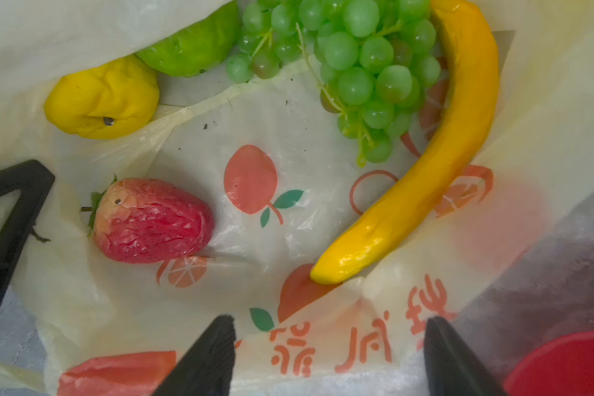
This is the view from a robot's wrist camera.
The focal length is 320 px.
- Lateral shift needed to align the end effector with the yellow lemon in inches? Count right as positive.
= -5.4
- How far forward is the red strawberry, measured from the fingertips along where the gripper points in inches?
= 3.7
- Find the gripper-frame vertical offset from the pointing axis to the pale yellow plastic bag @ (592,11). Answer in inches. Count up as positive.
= 3.0
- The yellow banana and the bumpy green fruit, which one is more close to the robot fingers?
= yellow banana
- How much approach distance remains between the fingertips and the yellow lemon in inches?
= 4.7
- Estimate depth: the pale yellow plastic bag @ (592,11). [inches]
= 5.3
